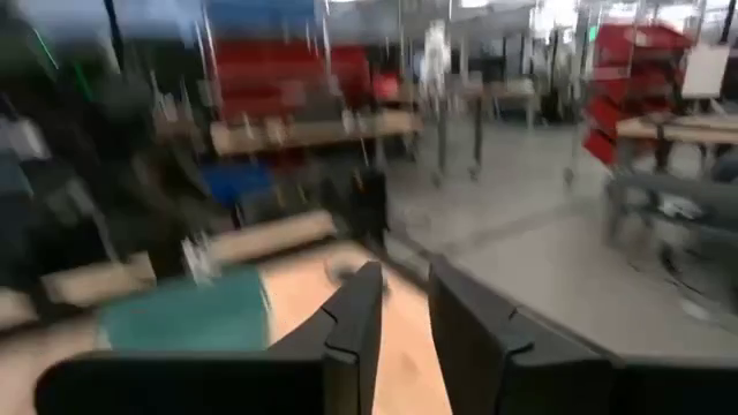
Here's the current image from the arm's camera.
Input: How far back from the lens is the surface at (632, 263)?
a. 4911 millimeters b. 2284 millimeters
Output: b. 2284 millimeters
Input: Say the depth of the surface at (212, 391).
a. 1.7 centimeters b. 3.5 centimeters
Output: b. 3.5 centimeters
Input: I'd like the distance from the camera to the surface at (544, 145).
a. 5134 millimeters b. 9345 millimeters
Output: a. 5134 millimeters
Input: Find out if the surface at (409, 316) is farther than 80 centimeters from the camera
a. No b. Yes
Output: a. No
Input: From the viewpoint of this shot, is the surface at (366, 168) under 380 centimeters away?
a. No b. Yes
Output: b. Yes
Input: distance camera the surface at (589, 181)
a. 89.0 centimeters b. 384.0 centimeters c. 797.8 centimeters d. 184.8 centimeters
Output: b. 384.0 centimeters
